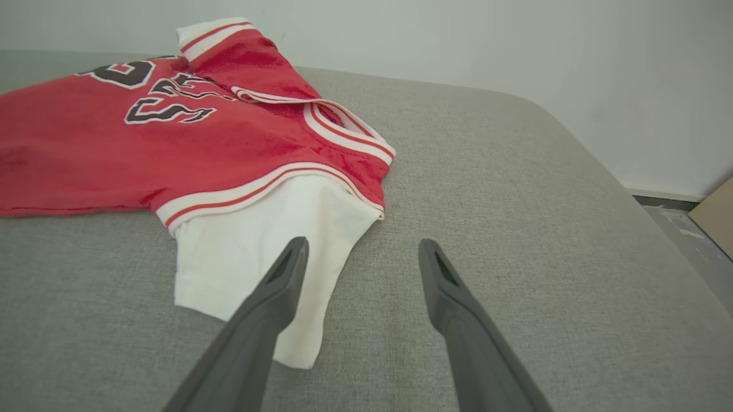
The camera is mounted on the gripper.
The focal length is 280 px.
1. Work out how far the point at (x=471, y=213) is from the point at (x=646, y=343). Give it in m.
0.133m
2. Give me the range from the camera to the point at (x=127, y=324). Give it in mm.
132mm
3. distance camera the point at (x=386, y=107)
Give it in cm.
28.9cm
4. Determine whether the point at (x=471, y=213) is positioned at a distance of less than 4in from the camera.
no
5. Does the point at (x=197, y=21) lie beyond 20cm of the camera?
yes
